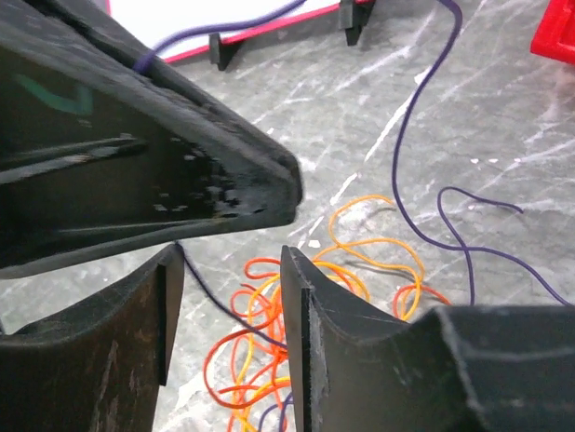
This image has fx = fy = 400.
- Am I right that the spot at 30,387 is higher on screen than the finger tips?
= No.
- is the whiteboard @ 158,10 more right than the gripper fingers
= No.
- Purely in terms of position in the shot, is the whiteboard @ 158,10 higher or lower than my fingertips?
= Higher.
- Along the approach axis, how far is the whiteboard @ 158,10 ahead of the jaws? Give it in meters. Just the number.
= 0.420
